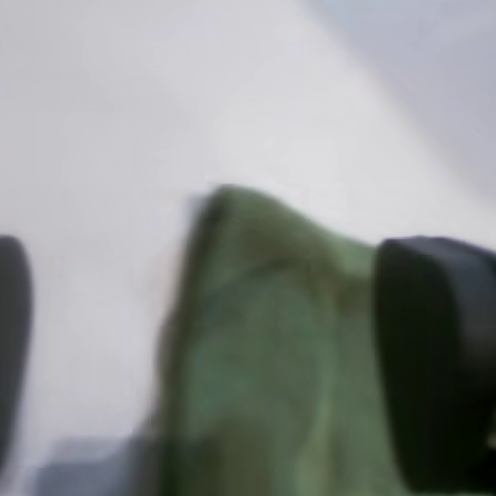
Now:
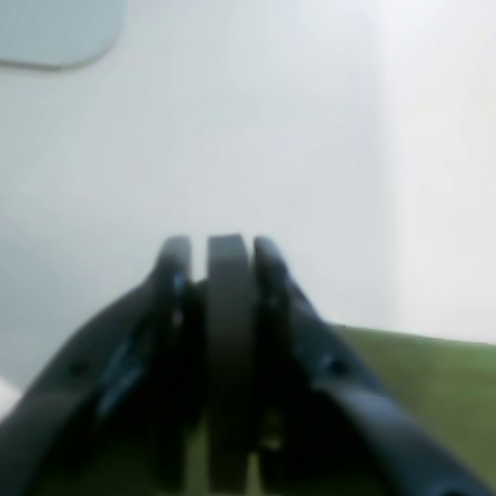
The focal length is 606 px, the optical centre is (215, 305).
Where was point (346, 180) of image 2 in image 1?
out of view
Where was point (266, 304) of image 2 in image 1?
on the gripper
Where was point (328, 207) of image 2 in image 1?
out of view
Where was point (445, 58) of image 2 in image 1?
out of view
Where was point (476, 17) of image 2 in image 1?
out of view
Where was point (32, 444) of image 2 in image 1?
on the gripper
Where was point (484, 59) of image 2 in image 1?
out of view
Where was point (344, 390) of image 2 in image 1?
on the gripper
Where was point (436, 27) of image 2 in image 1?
out of view
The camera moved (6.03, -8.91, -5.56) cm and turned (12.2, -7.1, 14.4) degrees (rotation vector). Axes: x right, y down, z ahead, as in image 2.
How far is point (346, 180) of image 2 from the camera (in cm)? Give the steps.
Match in image 1: out of view, so can't triangulate
Depth ≈ 24.7 cm
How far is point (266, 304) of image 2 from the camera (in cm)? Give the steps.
Match in image 1: it moves with the camera, so can't triangulate
Depth ≈ 10.2 cm
